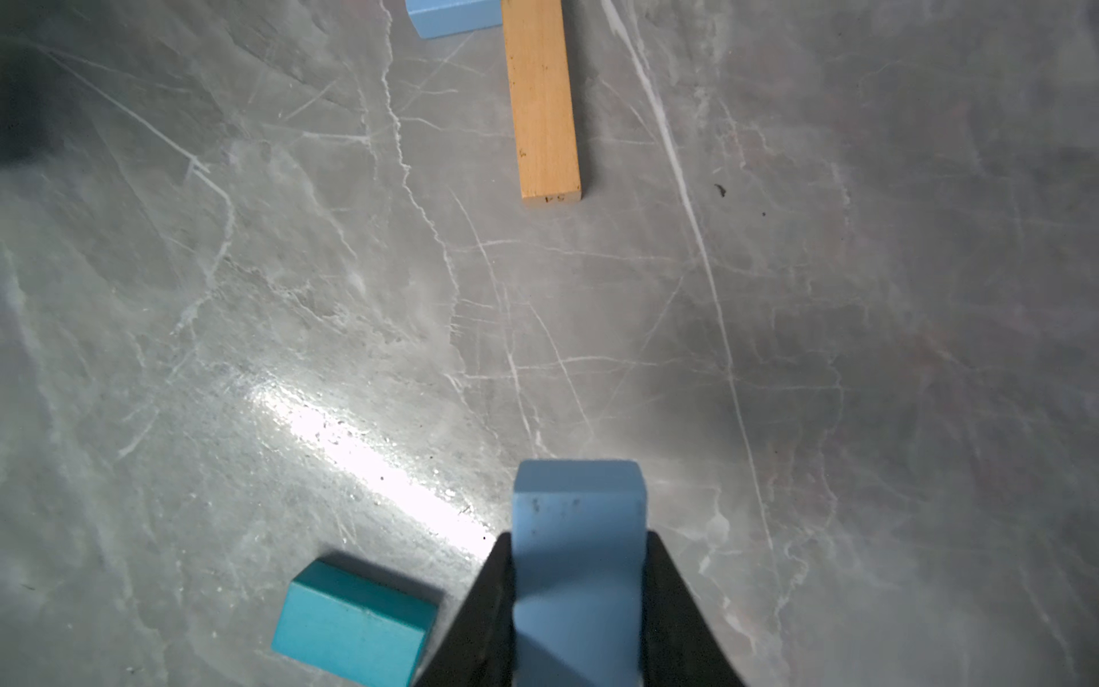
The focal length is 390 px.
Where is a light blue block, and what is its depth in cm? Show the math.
Location: (352, 628)
Edge pixels: (285, 602), (419, 653)
Size in the image = sqrt((419 - 285)**2 + (653 - 602)**2) = 143 px
True size ~ 6.1 cm
Distance from the camera = focal length * true size / size in the image = 390 * 6.1 / 143 = 16.6 cm
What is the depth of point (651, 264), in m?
0.171
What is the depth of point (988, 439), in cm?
17.2
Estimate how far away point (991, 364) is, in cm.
17.1
